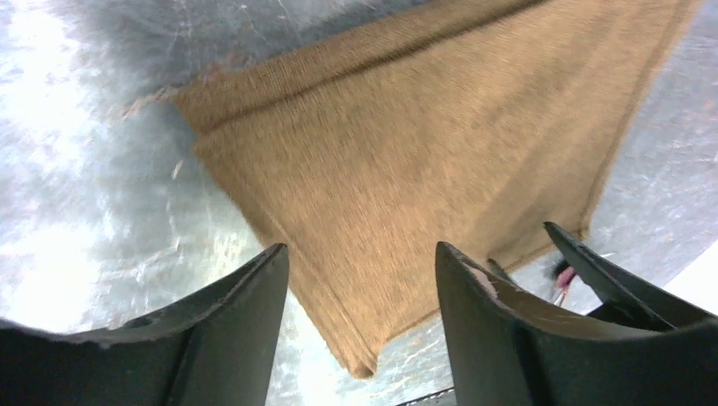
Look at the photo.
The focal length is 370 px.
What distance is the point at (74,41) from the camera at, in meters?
about 0.100 meters

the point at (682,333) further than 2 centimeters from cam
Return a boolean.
true

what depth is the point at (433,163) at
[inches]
about 7.3 inches

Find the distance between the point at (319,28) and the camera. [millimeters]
about 126 millimeters

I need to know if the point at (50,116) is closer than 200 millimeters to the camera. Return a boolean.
true

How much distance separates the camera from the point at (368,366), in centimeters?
about 26.8 centimeters

